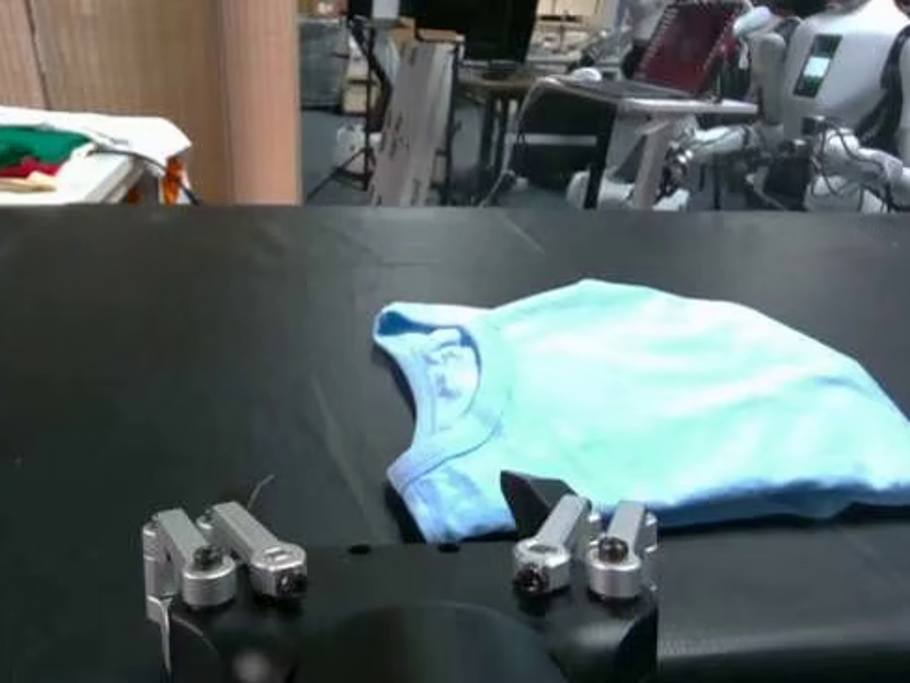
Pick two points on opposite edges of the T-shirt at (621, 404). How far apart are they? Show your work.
True size ≈ 27.5 cm
Edges: (413, 417), (881, 388)
Size in pixels = √((881 − 413)² + (417 − 388)²) = 469 px
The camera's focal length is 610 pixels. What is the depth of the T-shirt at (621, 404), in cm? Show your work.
Distance from the camera = focal length × true size ÷ size in pixels = 610 × 27.5 ÷ 469 = 35.8 cm
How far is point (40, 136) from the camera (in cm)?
83.4
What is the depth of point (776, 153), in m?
1.529
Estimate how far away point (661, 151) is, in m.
1.781
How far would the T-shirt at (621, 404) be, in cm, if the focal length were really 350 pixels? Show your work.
Distance from the camera = focal length × true size ÷ size in pixels = 350 × 27.5 ÷ 469 = 20.5 cm
